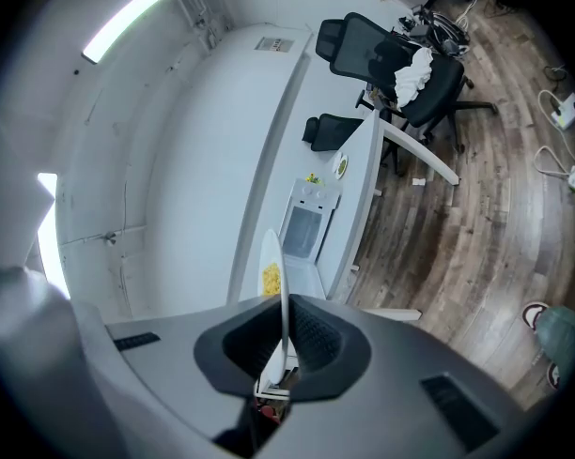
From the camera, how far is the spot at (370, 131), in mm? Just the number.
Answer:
499
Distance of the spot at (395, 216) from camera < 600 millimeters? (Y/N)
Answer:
N
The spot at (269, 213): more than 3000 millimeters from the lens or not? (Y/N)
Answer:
N
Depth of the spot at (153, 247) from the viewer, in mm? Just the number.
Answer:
1690
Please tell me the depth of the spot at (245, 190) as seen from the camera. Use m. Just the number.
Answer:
1.617
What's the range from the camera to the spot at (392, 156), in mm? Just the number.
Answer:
1166
